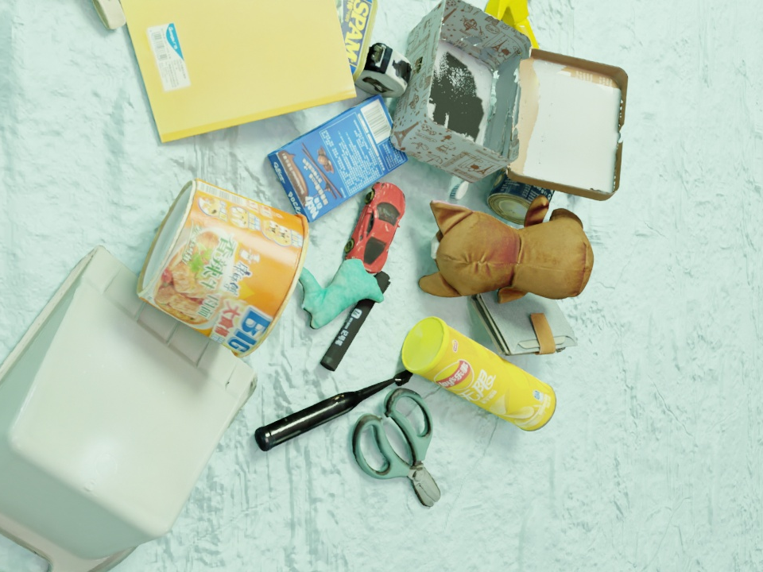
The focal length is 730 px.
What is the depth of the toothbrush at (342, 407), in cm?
82.0
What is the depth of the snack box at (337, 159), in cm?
81.3
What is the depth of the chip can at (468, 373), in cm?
90.2
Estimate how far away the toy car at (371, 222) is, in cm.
83.3
